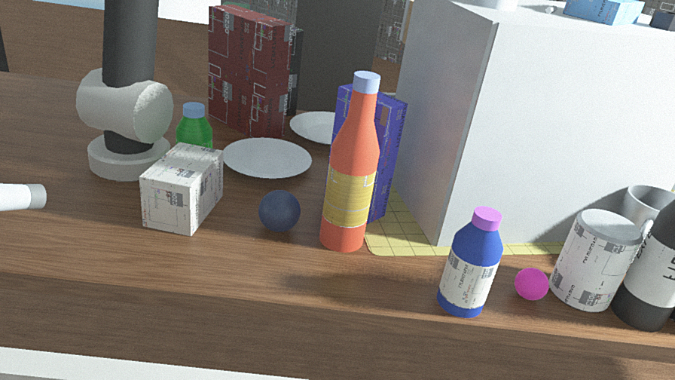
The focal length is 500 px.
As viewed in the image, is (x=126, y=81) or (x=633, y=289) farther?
(x=126, y=81)

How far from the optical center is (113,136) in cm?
72.5

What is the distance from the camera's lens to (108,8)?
2.188 feet

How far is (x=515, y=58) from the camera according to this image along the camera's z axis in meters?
0.572

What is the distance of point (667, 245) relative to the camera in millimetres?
550

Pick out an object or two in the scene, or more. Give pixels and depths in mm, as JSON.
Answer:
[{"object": "bottle", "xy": [471, 265], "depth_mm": 541}, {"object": "can", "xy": [594, 259], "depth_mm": 578}, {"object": "box", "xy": [181, 188], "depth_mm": 611}]

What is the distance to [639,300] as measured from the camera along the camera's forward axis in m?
0.587

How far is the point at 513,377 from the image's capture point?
5.167ft

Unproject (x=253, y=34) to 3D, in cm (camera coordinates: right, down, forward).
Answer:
(-14.1, -26.1, 83.5)

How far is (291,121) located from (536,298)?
1.854 feet

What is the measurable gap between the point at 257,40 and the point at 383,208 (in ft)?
1.175

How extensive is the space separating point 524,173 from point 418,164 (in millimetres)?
150

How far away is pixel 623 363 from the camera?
1691 millimetres

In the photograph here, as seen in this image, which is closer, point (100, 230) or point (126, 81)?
point (100, 230)

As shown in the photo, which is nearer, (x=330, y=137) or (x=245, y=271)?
(x=245, y=271)

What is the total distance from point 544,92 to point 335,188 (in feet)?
0.917

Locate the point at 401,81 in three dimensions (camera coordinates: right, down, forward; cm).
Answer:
(10.3, -17.3, 79.5)

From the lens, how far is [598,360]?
168.5 cm
